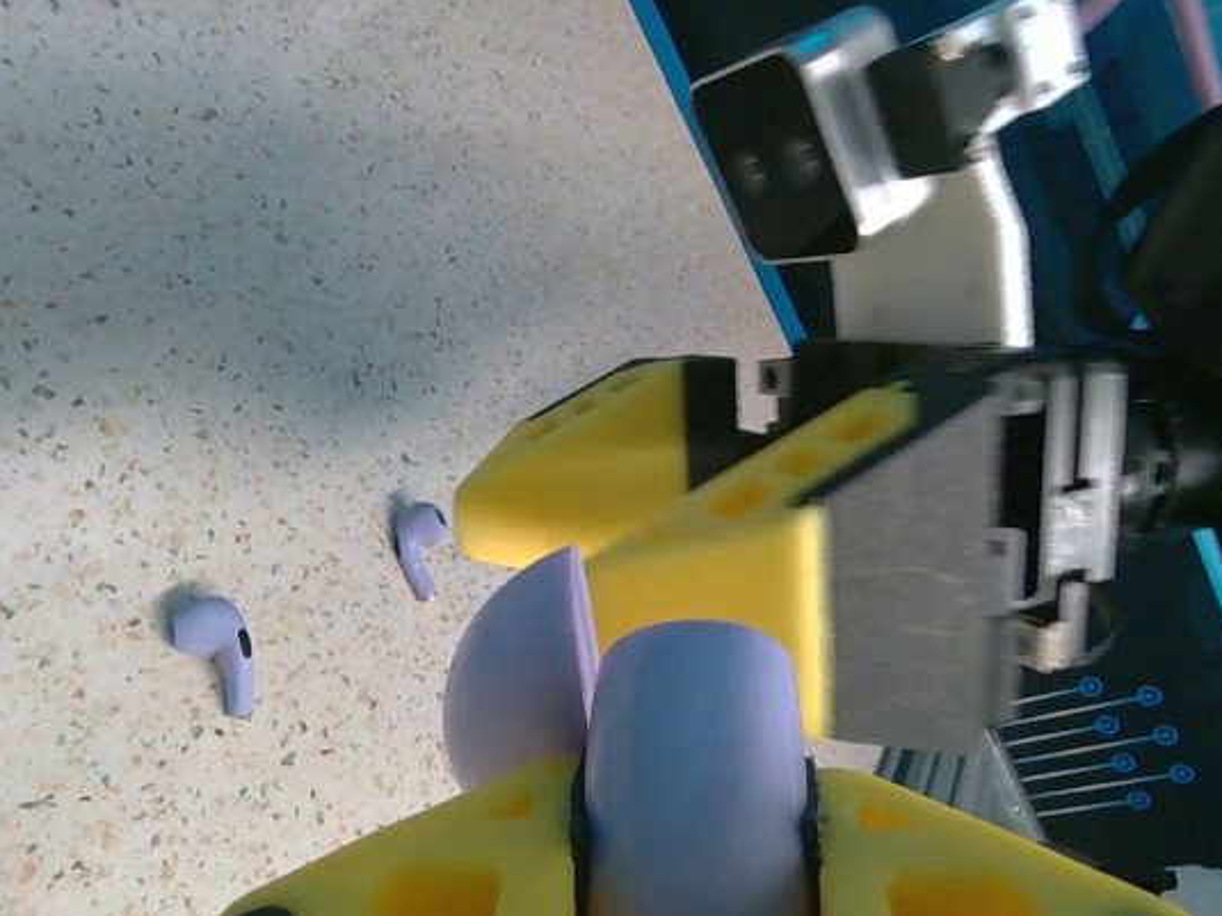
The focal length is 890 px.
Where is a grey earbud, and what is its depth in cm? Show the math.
Position in the image: (211, 629)
Edge pixels: (189, 605), (252, 687)
Size in pixels = √((252 − 189)² + (687 − 605)²) = 103 px
Actual size ≈ 2.6 cm
Depth = focal length × actual size / size in pixels = 890 × 2.6 / 103 = 22.5 cm
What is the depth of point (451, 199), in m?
0.381
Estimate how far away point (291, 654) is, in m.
0.254
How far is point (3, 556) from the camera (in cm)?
20.3
